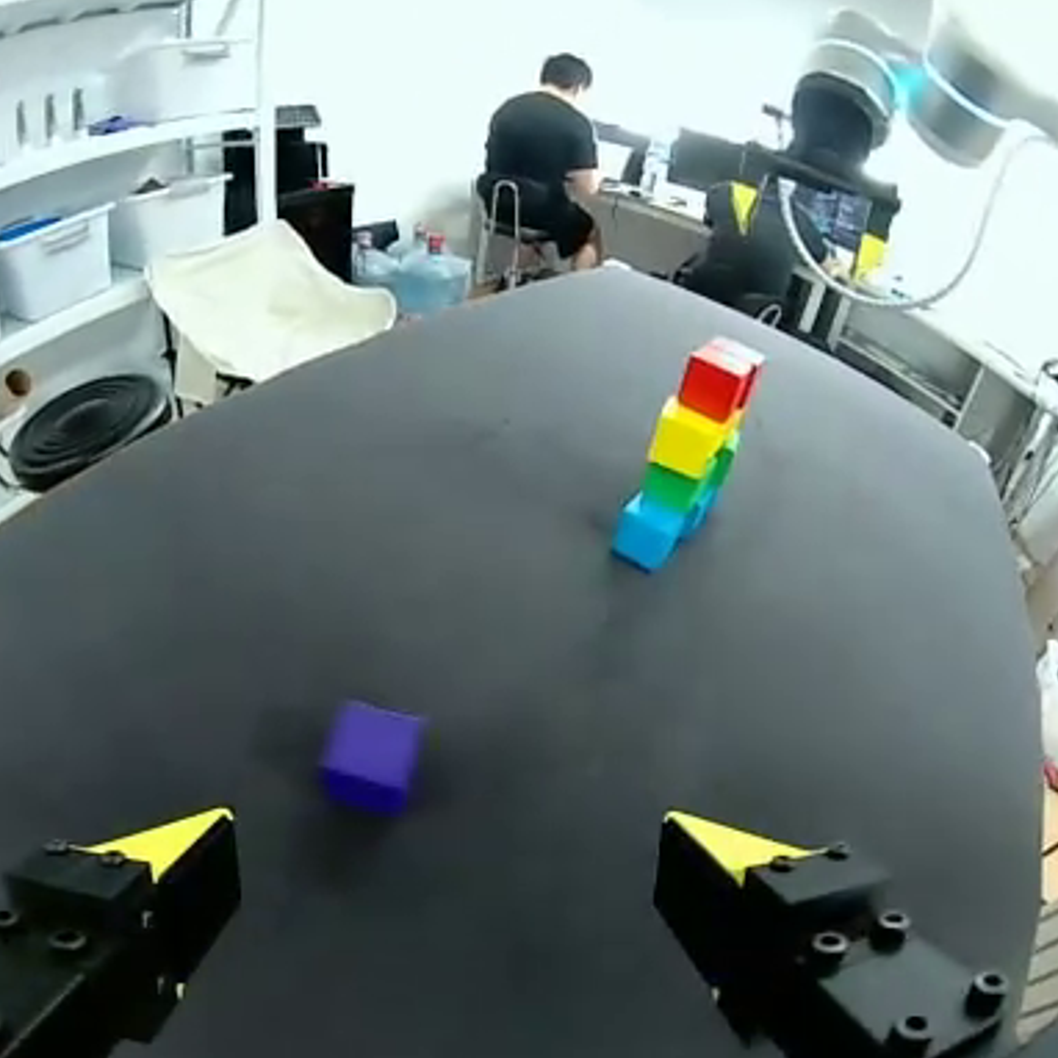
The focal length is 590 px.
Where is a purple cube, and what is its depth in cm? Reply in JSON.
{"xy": [369, 757], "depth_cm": 20.5}
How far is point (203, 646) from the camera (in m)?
0.265
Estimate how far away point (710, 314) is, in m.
0.707
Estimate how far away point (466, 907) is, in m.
0.197
